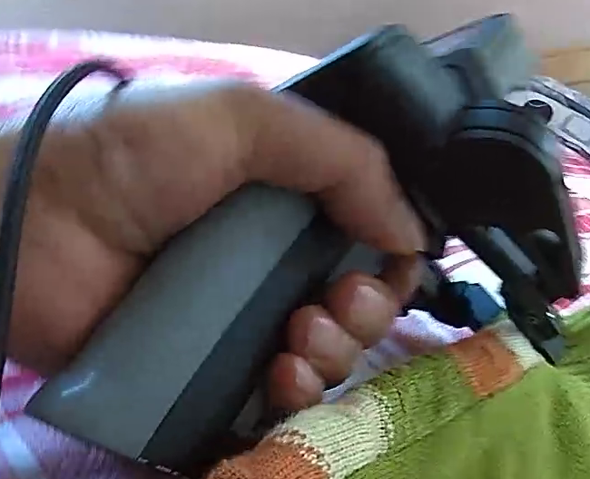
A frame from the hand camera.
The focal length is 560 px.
The camera is separated from the surface at (153, 321) by 12.6cm.
The distance between the lens and the surface at (172, 17) is 149.3cm.
The surface at (146, 391) and the surface at (172, 17) are 157.1cm apart.
Of the surface at (68, 405) and the surface at (368, 217), the one with the larger depth is the surface at (368, 217).
The extra depth of the surface at (280, 231) over the surface at (25, 281) is 2.9cm.
Relative to the camera, the surface at (146, 391) sits at a depth of 11.5cm.
In the real scene, the surface at (280, 231) and the surface at (25, 281) are separated by 6.7cm, point to point.
